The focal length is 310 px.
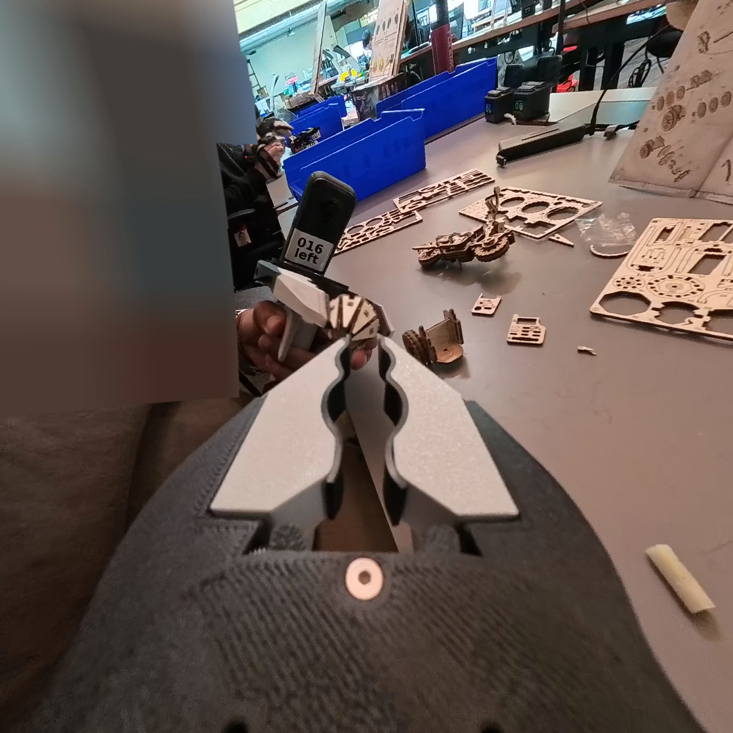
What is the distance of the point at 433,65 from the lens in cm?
307.5

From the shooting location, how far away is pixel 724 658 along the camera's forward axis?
4.97 inches

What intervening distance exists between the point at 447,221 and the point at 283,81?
225.01 inches

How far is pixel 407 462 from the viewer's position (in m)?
0.074

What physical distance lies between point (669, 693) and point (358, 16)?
6.868 metres

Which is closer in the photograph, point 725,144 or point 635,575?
point 635,575

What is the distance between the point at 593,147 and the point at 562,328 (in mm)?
432

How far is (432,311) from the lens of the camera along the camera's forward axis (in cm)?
34.1

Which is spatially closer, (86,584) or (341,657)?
(341,657)

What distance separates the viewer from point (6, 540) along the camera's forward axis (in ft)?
0.422

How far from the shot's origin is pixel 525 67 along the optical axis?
0.685 metres

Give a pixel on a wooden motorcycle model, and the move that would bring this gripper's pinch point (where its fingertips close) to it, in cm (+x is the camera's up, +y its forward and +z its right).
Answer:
[468, 246], offset (12.4, 20.1, 11.7)

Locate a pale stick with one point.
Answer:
(678, 583)

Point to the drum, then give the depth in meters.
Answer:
(353, 317), 0.162 meters

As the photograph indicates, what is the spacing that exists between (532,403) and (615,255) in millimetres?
200

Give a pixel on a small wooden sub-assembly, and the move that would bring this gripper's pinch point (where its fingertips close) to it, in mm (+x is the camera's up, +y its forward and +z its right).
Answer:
[436, 337], offset (12, 123, 63)

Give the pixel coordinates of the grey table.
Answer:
[515, 416]

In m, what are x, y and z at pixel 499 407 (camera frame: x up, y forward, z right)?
(-0.031, 0.236, 0.102)

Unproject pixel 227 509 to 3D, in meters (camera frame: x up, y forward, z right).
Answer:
(-0.030, 0.064, -0.029)

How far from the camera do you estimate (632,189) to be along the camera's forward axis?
14.74 inches

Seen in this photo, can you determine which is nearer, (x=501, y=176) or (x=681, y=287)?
(x=681, y=287)

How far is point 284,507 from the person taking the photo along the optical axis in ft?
0.211
